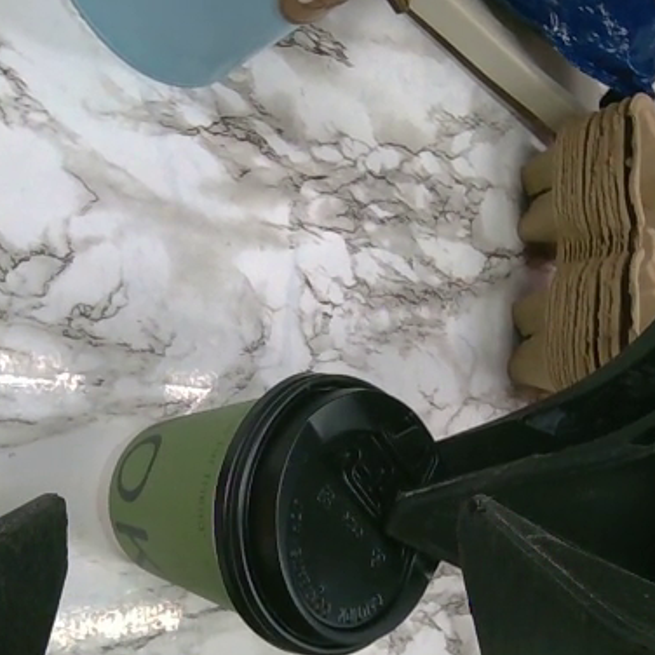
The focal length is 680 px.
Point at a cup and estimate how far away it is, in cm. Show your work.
Location: (255, 504)
Opposite edges: (224, 605), (357, 380)
Apparent size = sqrt((357 - 224)**2 + (605 - 380)**2) = 261 px
Physical size ~ 7.8 cm
Distance from the camera = focal length * physical size / apparent size = 680 * 7.8 / 261 = 20.3 cm
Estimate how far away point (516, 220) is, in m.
0.509
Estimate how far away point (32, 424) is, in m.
0.260
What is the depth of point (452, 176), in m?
0.454
